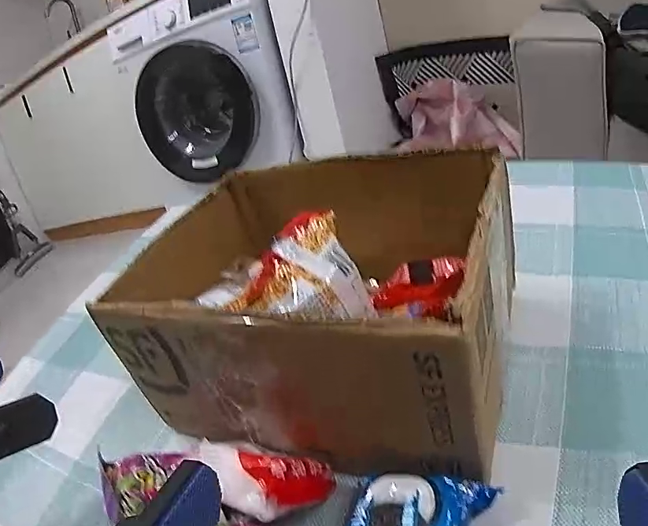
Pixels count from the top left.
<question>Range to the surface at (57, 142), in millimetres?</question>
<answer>1940 millimetres or so.</answer>
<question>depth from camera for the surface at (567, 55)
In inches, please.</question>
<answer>About 30.8 inches.</answer>
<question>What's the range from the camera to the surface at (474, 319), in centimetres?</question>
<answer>14.9 centimetres or so.</answer>
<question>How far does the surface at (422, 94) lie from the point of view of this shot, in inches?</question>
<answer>63.6 inches or so.</answer>
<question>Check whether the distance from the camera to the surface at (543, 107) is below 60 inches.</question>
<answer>Yep.</answer>
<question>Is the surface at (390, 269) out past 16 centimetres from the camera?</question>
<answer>Yep.</answer>
